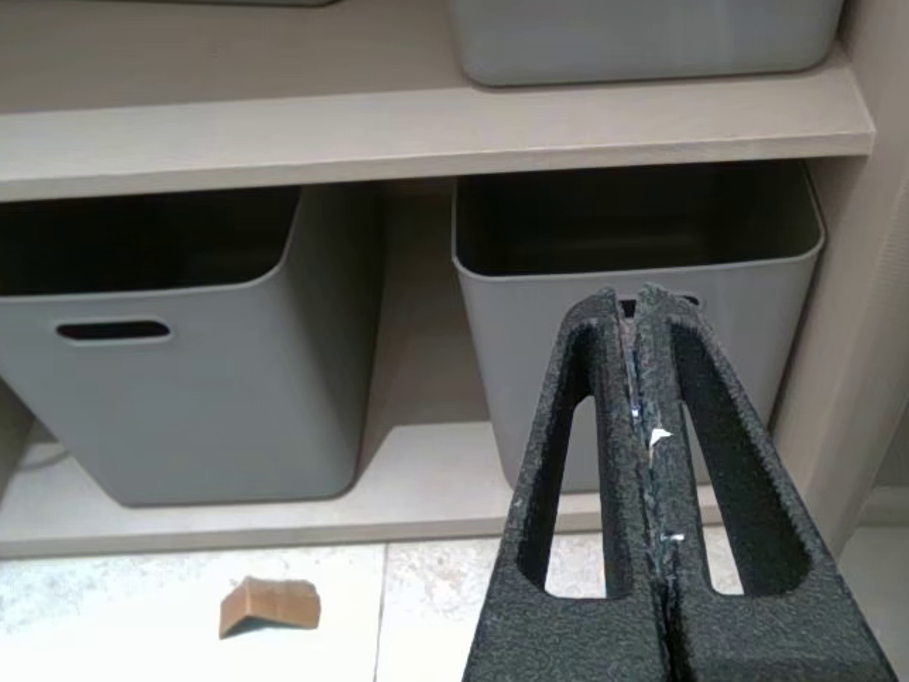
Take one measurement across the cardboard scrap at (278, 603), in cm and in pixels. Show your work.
True size ≈ 8.7 cm
Edge pixels: (221, 609), (319, 599)
Apparent size = √((319 - 221)² + (609 - 599)²) = 99 px
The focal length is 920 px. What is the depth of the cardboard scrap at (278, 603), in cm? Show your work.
Distance = focal length · true size / apparent size = 920 · 8.7 / 99 = 80.8 cm
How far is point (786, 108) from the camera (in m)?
0.530
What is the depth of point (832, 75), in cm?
54.2
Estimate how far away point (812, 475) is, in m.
0.705
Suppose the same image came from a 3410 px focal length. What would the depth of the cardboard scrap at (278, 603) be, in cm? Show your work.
Distance = focal length · true size / apparent size = 3410 · 8.7 / 99 = 299.7 cm
